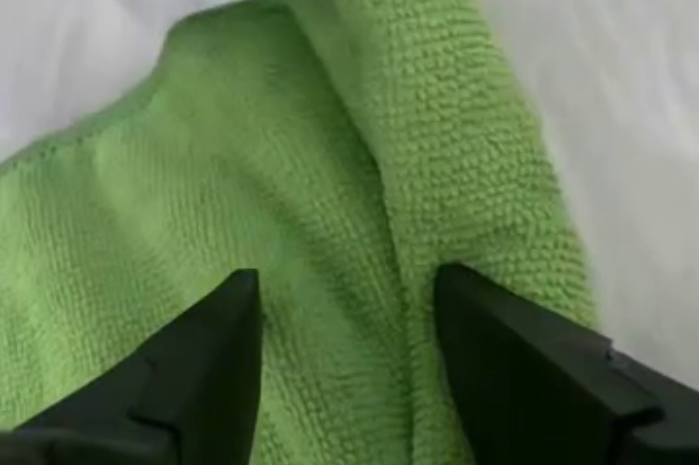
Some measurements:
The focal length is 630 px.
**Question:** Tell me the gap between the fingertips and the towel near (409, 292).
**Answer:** 10mm

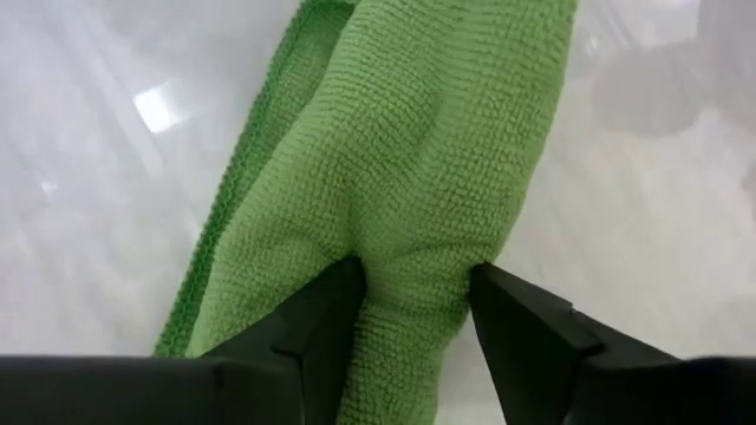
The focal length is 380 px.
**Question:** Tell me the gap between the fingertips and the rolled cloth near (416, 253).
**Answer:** 15mm

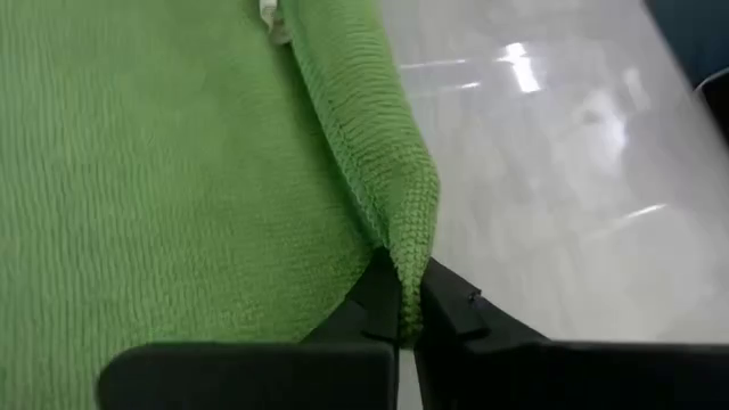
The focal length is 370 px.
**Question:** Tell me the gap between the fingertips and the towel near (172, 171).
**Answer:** 71mm

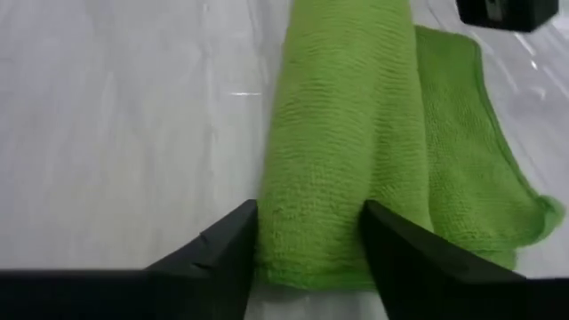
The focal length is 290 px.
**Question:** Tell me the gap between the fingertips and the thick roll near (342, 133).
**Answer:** 32mm

